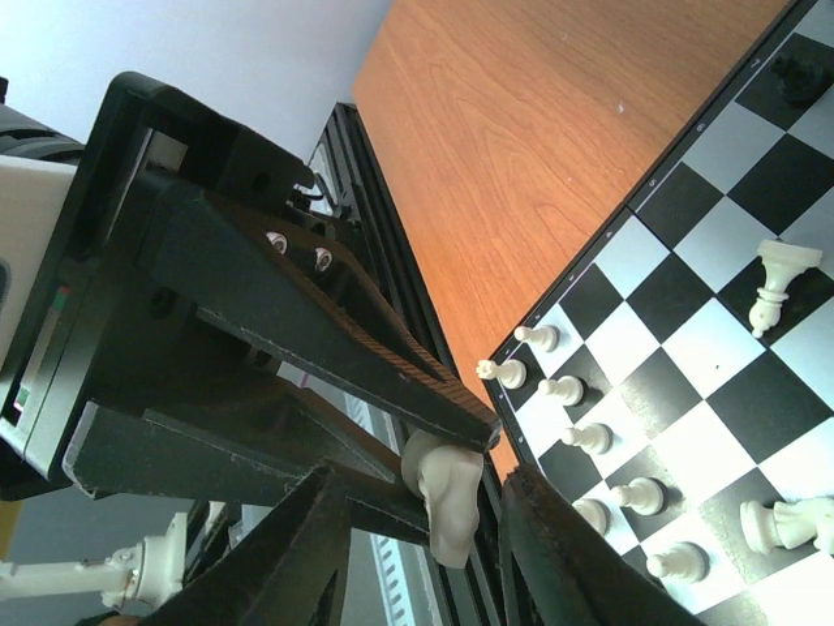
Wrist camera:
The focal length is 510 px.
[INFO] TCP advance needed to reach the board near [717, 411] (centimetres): 10.1
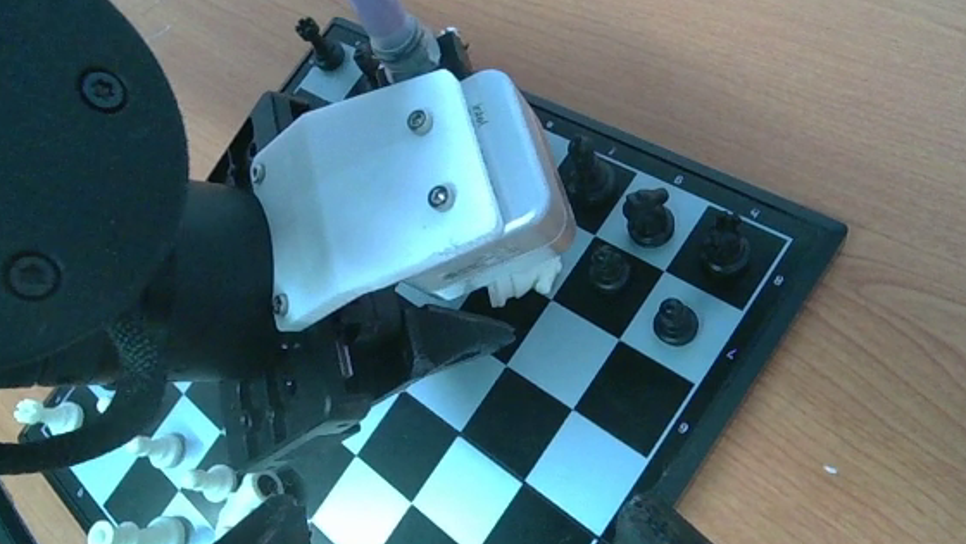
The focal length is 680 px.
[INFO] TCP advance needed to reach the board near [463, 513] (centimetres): 12.1
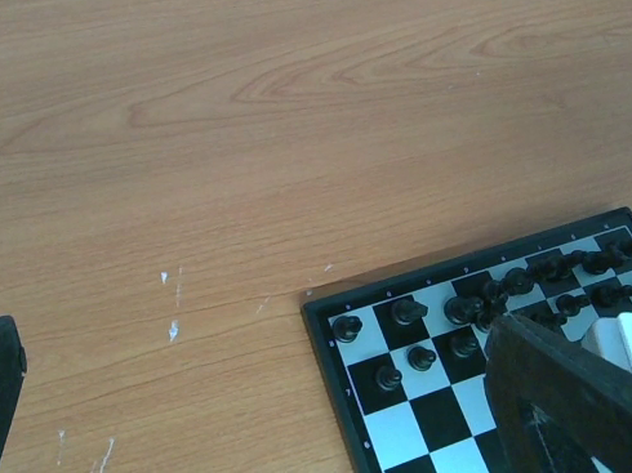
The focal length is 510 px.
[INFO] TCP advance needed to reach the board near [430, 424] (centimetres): 15.0
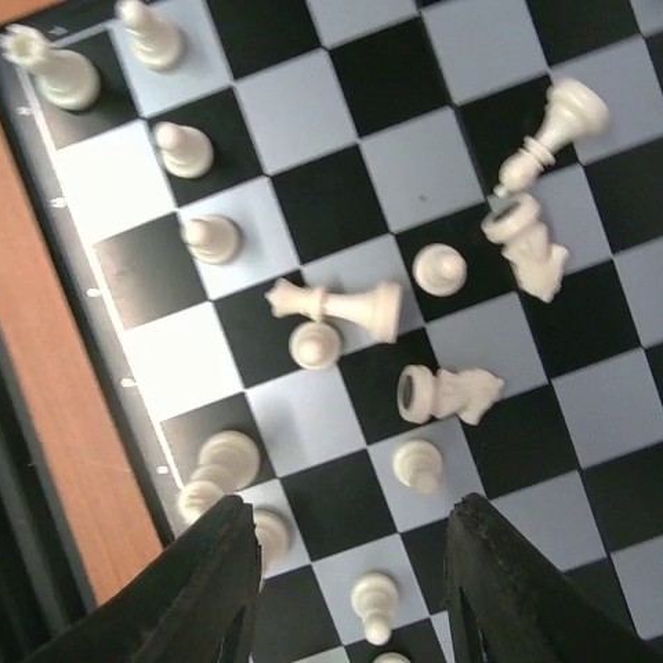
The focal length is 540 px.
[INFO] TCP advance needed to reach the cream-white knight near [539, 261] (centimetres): 8.9
